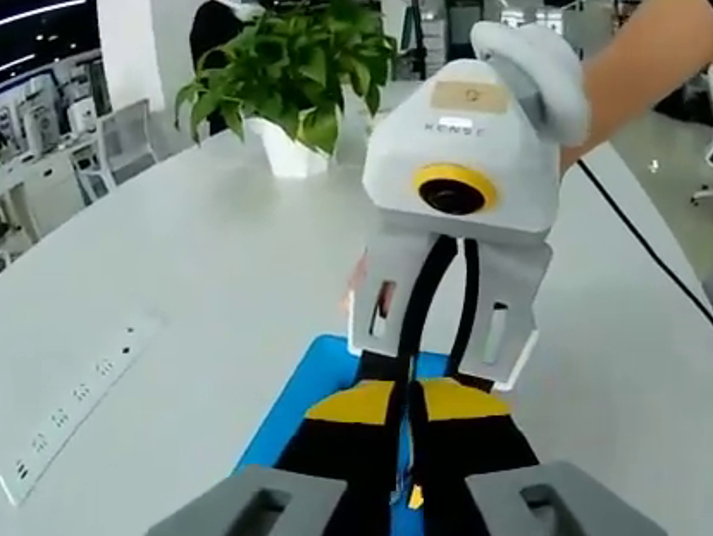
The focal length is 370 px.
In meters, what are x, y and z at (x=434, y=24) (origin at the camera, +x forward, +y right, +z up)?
(4.725, 1.155, 3.810)

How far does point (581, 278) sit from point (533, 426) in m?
0.185

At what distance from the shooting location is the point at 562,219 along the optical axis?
42.2cm

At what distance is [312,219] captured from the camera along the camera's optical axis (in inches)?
20.38

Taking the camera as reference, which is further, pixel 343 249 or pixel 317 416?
pixel 343 249

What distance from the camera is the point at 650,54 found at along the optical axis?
14.3 centimetres

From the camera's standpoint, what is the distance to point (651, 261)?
320 millimetres

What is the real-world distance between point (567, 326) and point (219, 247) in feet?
1.434

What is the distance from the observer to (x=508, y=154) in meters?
0.098

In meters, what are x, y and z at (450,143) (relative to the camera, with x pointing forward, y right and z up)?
(0.101, 0.028, 0.037)

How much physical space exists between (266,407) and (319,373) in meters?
0.063

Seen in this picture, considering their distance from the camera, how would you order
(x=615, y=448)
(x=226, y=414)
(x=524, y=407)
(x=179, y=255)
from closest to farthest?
(x=615, y=448), (x=524, y=407), (x=226, y=414), (x=179, y=255)

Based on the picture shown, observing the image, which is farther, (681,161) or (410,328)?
(681,161)

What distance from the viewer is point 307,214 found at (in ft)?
1.744

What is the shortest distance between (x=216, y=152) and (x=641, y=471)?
1.058 metres

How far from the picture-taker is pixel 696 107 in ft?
9.498

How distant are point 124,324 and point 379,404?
39.1 centimetres

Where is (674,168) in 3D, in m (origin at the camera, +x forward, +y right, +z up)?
(2.196, 2.762, 0.781)

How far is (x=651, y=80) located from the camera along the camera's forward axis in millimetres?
152

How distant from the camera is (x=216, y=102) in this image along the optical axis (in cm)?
51.0

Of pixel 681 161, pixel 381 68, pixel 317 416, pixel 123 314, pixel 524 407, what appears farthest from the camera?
pixel 681 161

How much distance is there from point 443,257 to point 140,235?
1.894 feet

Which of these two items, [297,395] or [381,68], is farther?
[381,68]
